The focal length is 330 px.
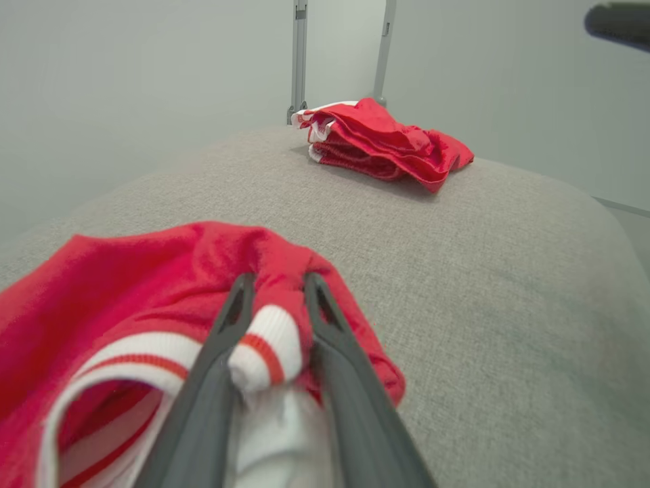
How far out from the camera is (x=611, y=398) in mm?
178

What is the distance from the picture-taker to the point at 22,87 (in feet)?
1.438

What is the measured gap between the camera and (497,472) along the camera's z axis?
0.137 meters

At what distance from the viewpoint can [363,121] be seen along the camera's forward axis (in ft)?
1.094

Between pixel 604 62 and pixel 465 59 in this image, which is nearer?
pixel 604 62

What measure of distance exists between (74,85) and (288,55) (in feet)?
2.112

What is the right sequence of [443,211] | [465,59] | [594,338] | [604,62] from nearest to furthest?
[594,338]
[443,211]
[604,62]
[465,59]

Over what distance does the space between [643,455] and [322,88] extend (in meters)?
1.221

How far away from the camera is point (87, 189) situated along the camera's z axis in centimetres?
57.6

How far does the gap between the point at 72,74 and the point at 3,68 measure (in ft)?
0.323

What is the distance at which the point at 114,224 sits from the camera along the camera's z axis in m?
0.247

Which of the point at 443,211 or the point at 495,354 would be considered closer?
the point at 495,354

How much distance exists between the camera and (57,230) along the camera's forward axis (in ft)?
0.785

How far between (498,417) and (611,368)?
8.9cm

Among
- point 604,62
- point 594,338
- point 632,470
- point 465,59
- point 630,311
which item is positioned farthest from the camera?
point 465,59

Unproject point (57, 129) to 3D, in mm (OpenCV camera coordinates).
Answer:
(-440, -191, 499)

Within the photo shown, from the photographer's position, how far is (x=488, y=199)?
1.126ft

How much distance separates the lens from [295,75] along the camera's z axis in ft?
3.379

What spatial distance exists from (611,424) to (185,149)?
32.15 inches

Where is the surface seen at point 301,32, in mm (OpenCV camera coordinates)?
(-69, -613, 978)

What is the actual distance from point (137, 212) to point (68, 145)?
1.334 feet

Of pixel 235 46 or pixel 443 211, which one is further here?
pixel 235 46

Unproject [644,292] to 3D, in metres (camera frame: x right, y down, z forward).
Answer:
(0.234, 0.036, 0.258)
